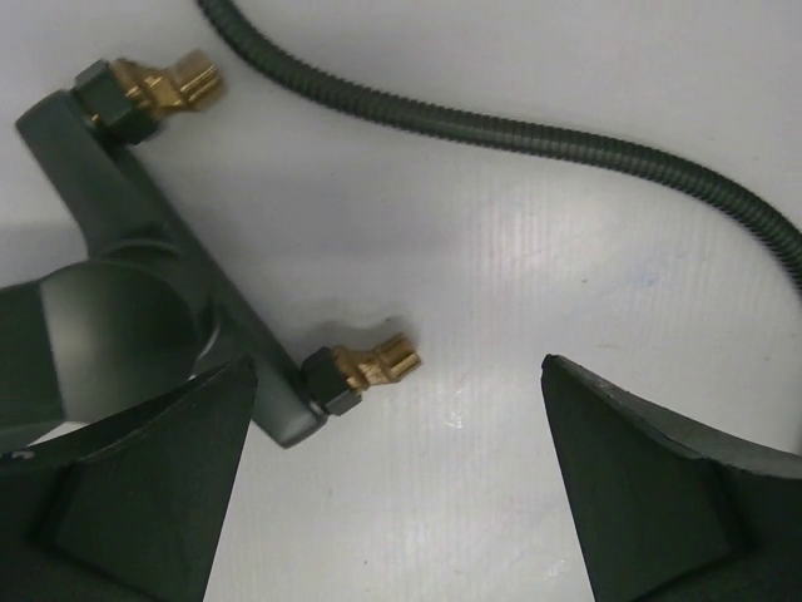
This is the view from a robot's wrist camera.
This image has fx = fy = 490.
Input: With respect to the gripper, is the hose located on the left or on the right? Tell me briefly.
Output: Left, as far as I can tell.
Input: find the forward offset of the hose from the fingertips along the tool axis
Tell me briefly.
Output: Approximately 11.5 cm.
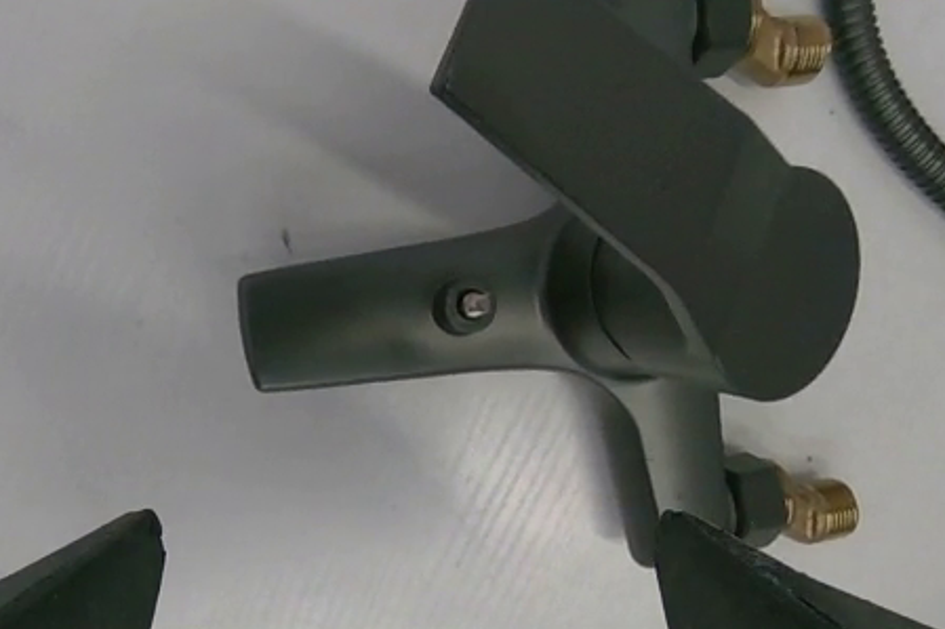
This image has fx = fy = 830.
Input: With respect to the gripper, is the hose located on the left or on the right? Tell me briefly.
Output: Right, as far as I can tell.
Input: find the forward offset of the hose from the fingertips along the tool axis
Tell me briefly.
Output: Approximately 15.8 cm.
